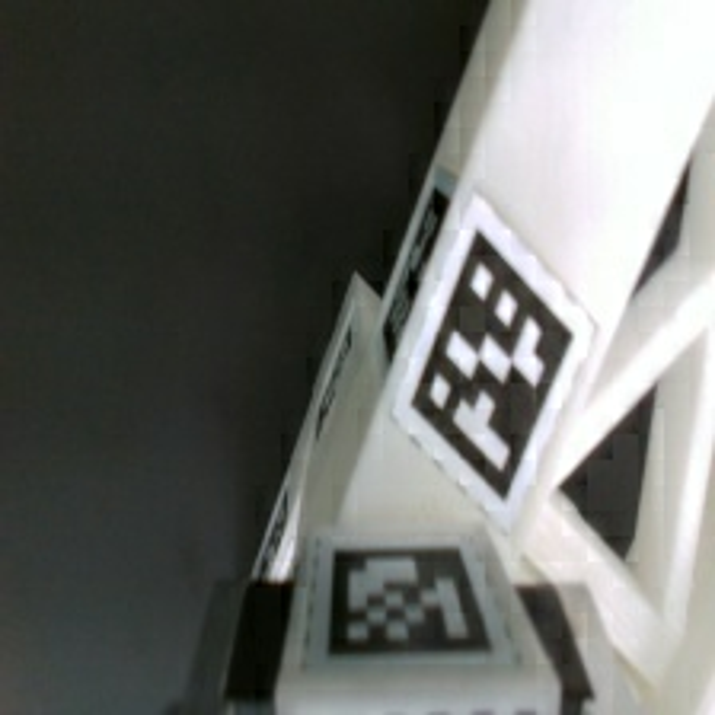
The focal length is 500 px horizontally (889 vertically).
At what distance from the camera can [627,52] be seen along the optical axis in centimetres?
7.6

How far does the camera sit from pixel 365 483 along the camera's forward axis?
0.083 metres

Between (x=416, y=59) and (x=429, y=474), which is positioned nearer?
(x=429, y=474)

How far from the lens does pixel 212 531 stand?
0.638 ft

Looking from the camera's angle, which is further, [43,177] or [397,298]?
[43,177]

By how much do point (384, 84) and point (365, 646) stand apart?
133 millimetres

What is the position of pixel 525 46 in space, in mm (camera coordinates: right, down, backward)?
(24, -26, -76)

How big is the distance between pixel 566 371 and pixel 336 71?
113 mm

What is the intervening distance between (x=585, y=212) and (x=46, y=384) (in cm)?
18.4

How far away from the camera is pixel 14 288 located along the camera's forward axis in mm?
179

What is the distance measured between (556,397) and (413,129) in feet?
0.341

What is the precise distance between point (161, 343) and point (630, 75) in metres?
0.157

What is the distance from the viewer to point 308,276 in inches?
7.13

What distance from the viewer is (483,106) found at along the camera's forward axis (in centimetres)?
8.0

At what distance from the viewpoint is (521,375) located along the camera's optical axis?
83mm

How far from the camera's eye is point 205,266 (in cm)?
18.0

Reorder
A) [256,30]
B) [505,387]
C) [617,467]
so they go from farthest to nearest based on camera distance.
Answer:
1. [617,467]
2. [256,30]
3. [505,387]

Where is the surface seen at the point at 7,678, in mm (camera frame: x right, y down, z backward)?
(-142, 74, -201)

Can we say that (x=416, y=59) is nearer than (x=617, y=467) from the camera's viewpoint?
Yes

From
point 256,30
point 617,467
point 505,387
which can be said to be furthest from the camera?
point 617,467

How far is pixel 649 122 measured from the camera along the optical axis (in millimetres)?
78

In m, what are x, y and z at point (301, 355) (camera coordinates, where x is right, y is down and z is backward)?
(-0.022, 0.001, -0.185)

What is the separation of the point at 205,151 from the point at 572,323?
0.133 metres
